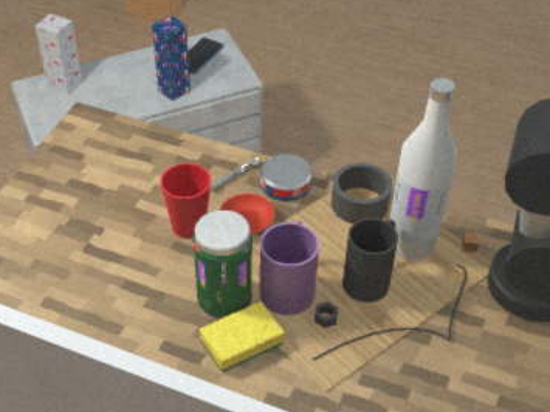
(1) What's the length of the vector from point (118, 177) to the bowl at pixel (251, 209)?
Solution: 0.24 m.
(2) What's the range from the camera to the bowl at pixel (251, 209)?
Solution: 1.48 m.
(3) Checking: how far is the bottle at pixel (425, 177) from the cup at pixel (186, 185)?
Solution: 0.38 m.
